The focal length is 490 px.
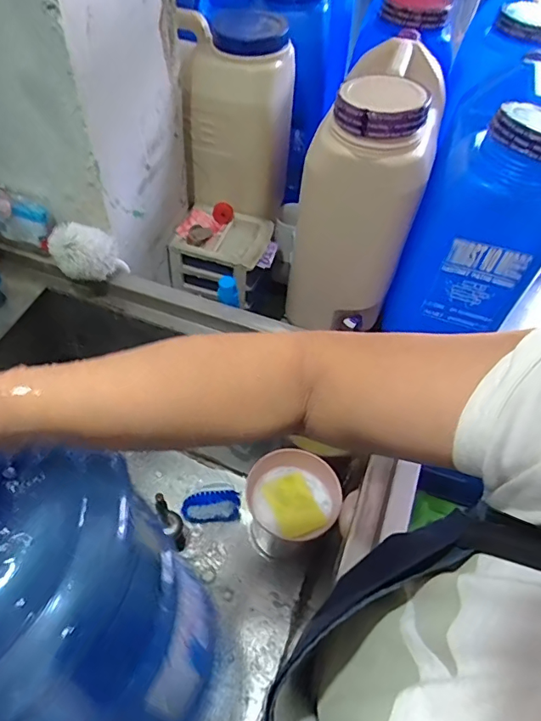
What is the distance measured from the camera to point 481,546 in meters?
0.248

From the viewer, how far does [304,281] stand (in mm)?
868

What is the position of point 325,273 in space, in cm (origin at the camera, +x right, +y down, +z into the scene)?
(9.0, -14.3, 83.6)

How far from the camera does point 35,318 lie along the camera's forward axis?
77.1 cm

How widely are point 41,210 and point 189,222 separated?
0.309 metres

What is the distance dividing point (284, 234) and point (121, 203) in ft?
1.367

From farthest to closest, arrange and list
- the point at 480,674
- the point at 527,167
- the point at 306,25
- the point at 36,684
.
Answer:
the point at 306,25 > the point at 527,167 > the point at 36,684 > the point at 480,674

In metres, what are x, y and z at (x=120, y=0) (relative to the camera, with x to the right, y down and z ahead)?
(-0.171, -0.405, 0.563)

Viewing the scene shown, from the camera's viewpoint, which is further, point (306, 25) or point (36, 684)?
point (306, 25)

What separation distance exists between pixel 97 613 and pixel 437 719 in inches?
10.15

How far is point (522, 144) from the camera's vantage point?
1.910 ft

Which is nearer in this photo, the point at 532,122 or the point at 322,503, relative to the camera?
the point at 532,122

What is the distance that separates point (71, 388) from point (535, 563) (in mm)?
255

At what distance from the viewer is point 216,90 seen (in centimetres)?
79.5

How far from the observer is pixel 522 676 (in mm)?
189

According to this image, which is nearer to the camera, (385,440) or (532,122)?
(385,440)

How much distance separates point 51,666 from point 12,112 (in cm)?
59.5

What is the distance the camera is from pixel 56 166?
24.33 inches

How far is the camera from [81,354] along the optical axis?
31.54 inches

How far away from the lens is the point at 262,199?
36.17 inches

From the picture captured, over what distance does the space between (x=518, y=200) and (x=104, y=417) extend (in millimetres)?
558

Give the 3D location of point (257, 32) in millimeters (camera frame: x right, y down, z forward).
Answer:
(-23, -517, 804)

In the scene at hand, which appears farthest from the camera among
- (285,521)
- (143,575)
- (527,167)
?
(285,521)
